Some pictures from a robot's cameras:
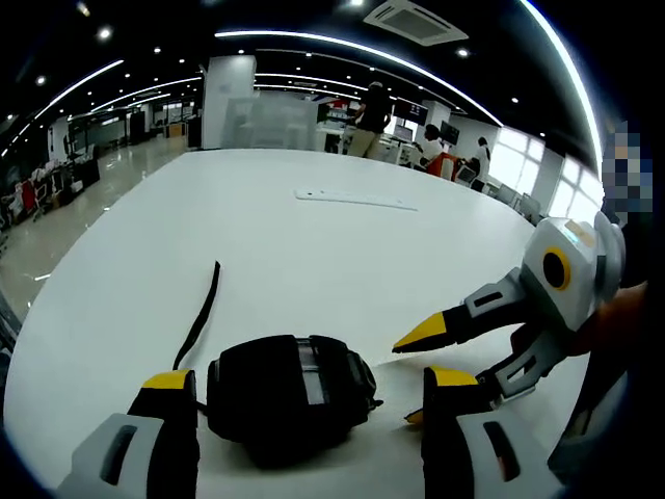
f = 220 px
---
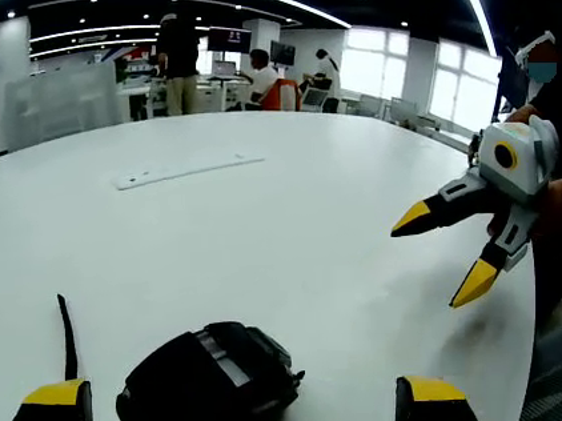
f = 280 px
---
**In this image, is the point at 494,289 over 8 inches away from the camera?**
Yep

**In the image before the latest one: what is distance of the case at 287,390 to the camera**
2.9 inches

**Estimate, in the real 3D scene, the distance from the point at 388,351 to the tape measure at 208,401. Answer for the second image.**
6.8 inches

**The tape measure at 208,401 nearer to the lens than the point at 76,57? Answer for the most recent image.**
Yep

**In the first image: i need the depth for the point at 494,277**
12.5 inches

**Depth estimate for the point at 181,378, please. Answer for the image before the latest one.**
3.0 inches

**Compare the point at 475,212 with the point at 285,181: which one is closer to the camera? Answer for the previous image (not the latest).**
The point at 285,181

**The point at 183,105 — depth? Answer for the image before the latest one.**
141.9 inches

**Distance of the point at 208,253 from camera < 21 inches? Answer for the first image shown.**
Yep

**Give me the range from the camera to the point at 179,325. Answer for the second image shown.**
7.9 inches

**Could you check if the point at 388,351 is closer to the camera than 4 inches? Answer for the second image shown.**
Nope

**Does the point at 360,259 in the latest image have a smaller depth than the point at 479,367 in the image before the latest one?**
Nope

